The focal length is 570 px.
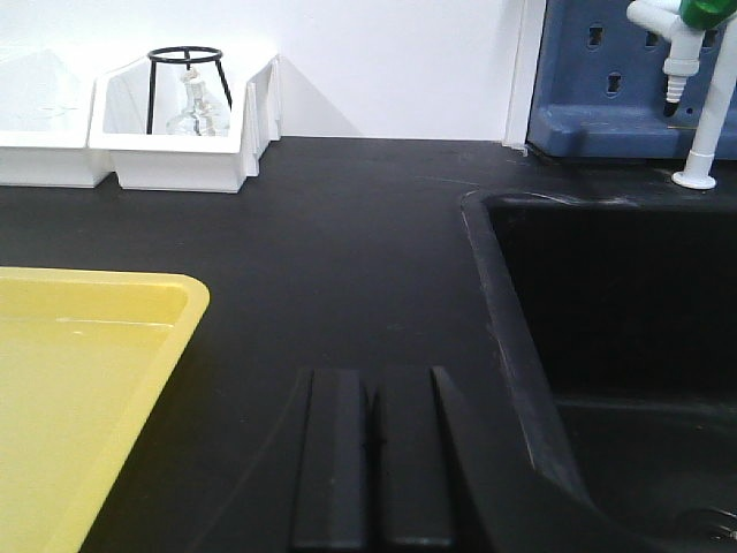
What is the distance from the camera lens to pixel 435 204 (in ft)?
1.973

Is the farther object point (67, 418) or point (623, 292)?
point (623, 292)

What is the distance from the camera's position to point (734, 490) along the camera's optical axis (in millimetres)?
588

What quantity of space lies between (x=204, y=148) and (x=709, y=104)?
52.9 centimetres

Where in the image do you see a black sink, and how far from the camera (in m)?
(599, 347), 0.681 m

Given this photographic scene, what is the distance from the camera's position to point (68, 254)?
0.500 meters

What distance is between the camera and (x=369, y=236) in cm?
53.7

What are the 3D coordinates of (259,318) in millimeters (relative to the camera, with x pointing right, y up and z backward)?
(-80, -45, -418)

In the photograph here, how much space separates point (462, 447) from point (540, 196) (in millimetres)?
567

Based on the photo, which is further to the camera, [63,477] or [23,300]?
[23,300]

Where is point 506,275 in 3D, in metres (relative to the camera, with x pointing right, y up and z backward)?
(0.116, -0.015, -0.481)

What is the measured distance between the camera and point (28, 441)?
31.8 centimetres

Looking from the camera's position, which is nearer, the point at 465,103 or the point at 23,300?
the point at 23,300

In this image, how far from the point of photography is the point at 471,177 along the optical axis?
670mm

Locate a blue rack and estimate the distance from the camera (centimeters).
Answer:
(610,69), 71.9 centimeters

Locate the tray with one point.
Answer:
(174, 317)

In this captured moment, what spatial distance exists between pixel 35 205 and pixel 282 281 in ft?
1.006

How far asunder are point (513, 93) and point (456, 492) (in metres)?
0.746

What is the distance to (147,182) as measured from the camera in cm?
61.9

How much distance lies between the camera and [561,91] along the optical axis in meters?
0.734
